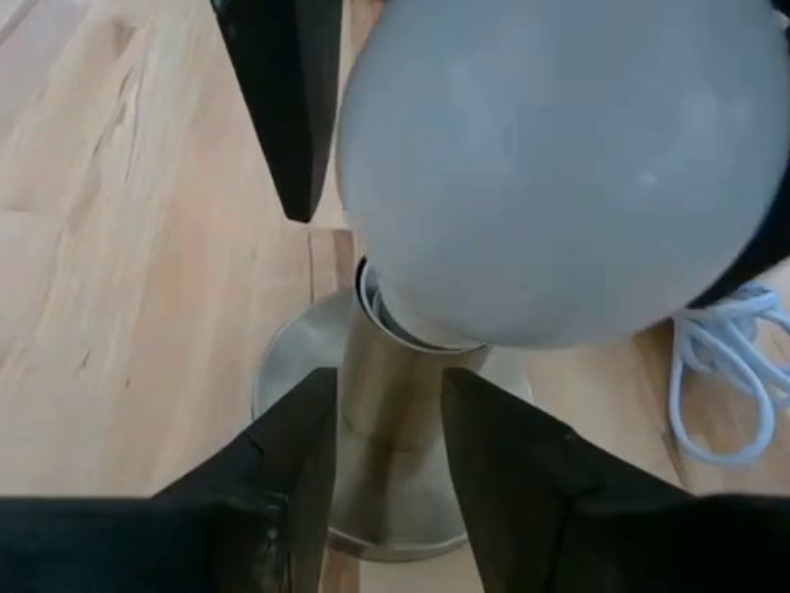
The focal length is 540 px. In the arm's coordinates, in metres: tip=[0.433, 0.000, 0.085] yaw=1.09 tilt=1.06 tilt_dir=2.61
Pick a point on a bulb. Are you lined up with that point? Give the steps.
Bulb: pixel (566, 126)
Where the gripper would land if lowered vertically: (396, 394)
Error right in the picture ≈ 0.010 m
Error up in the picture ≈ -0.003 m
Picture right, in the arm's axes = (cos(yaw), sin(yaw)) = (cos(1.09), sin(1.09)) = (0.462, 0.887)
Picture up, in the arm's axes = (-sin(yaw), cos(yaw)) = (-0.887, 0.462)
Move = error right × picture right + error up × picture up = 0.010 × (0.462, 0.887) + (-0.003) × (-0.887, 0.462) = (0.007, 0.007) m
New position = tip + move = (0.433, 0.000) + (0.007, 0.007) = (0.440, 0.007) m
Length of the move = √(0.007² + 0.007²) = 0.010 m
Lined up (within 0.02 m)? 0.010 < 0.02, so yes
